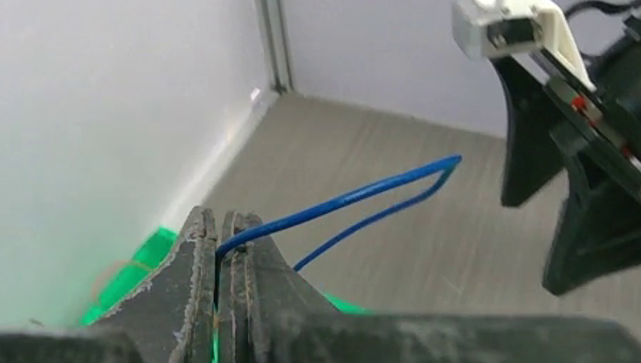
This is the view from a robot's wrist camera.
Q: Verify: the spot at pixel (620, 42) has smaller depth from the camera than the spot at pixel (245, 152). Yes or no?
A: Yes
Q: Guess how far the spot at pixel (233, 111) is from the lens. (in millimeters)
A: About 873 millimetres
Q: From the camera, how far is the spot at pixel (138, 154)? (in millimeters)
A: About 697 millimetres
